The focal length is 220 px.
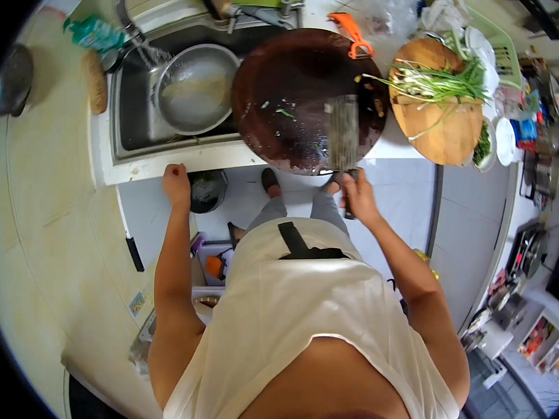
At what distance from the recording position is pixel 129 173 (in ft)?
1.799

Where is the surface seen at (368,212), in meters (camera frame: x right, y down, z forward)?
(0.182, 0.008, 0.415)

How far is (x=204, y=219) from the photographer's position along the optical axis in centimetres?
140.3

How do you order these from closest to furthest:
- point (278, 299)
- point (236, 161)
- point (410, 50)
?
point (278, 299) → point (410, 50) → point (236, 161)

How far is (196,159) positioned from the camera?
1.749 ft

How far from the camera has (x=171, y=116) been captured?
592 millimetres

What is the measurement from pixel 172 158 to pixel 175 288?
35.9cm

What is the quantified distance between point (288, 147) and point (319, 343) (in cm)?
41.0

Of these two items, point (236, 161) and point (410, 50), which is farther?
point (236, 161)

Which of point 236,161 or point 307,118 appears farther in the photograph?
point 236,161

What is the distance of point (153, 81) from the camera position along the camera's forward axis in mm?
610

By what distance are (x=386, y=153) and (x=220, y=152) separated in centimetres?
44.7

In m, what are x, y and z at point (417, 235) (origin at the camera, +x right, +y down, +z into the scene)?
(1.099, 0.223, 1.462)

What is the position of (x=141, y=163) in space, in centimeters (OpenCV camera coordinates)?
(-42.8, -13.1, 54.8)

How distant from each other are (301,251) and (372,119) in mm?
360

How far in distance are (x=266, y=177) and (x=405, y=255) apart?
1019 mm

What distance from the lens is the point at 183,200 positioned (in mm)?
462

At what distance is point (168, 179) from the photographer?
0.461m

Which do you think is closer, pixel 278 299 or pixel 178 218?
pixel 278 299

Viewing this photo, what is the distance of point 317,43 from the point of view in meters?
0.408

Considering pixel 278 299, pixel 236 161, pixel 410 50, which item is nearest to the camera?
pixel 278 299

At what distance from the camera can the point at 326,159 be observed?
0.494 meters

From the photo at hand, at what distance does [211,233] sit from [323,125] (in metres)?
1.171
